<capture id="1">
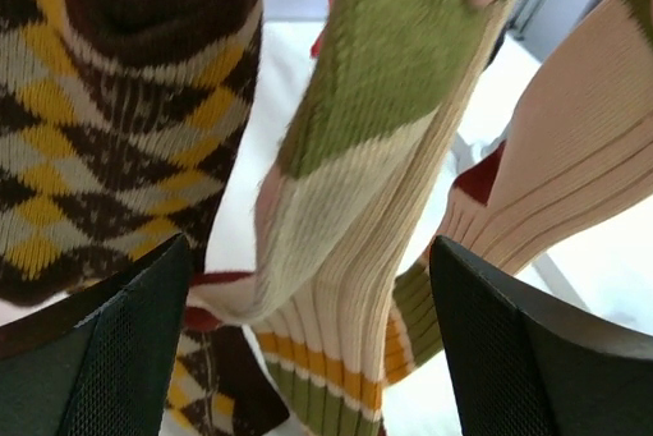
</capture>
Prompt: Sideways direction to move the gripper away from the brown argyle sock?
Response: right

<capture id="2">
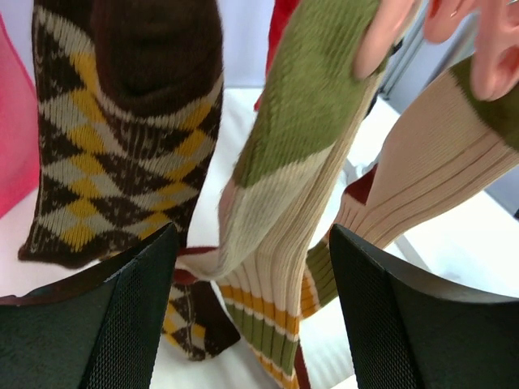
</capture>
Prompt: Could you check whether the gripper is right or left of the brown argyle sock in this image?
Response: right

